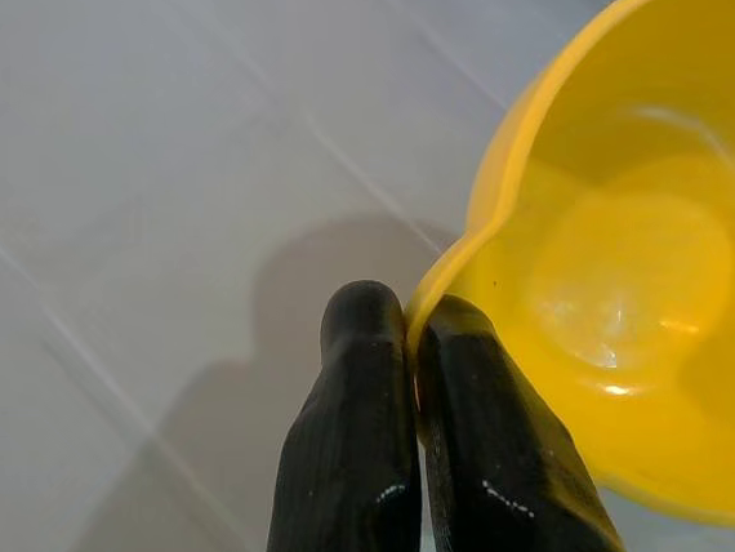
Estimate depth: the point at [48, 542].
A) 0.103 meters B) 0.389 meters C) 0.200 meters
A) 0.103 meters
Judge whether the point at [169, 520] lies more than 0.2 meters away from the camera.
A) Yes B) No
B) No
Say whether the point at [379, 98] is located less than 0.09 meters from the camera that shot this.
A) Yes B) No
B) No
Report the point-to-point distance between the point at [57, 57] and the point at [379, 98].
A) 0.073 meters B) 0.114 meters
B) 0.114 meters
